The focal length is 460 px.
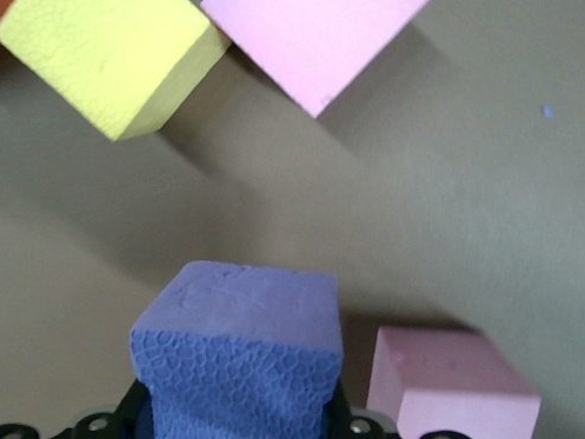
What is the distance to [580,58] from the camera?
22.8 centimetres

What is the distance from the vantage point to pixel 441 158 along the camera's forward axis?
239 millimetres

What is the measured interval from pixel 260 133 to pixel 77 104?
0.093 metres

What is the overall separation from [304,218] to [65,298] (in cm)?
14.7

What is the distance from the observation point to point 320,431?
129 millimetres

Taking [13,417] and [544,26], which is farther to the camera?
[13,417]

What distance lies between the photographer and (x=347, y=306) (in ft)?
0.853

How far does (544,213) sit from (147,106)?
0.206m

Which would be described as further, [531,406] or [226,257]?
[226,257]

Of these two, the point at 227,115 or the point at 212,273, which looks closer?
the point at 212,273

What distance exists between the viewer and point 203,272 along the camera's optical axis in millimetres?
168

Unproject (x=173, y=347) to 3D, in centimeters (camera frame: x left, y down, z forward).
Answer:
(3.3, 3.6, 12.4)

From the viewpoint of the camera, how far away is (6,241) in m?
0.250

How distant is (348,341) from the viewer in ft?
0.872

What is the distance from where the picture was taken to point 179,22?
16.5 cm

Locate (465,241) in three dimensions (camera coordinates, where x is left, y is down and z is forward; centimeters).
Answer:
(-9.3, 1.2, 25.1)

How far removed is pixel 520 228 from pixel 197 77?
18.5cm

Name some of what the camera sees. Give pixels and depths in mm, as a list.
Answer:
- matte purple foam cube (237, 384): 126 mm
